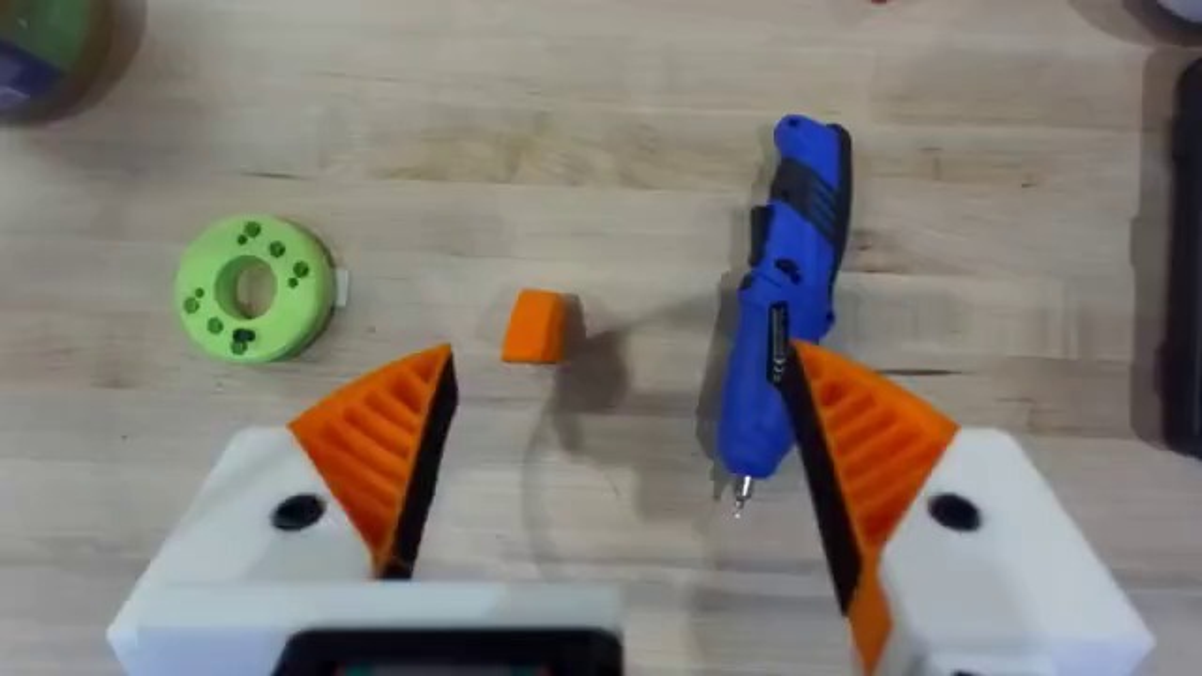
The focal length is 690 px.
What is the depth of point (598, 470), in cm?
41.2
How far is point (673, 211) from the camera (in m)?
0.42
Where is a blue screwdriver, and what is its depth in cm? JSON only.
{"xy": [780, 282], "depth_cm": 37.5}
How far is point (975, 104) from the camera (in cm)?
41.7
